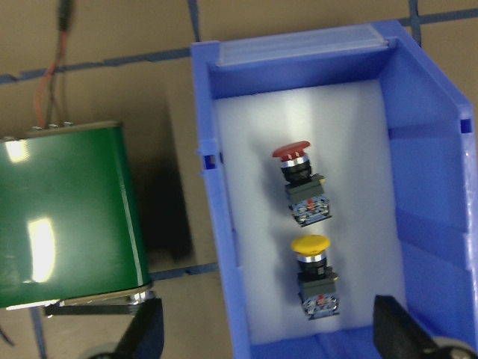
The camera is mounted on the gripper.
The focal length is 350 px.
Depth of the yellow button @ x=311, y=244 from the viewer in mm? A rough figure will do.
~339 millimetres
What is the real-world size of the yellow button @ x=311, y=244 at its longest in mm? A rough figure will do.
~38 millimetres
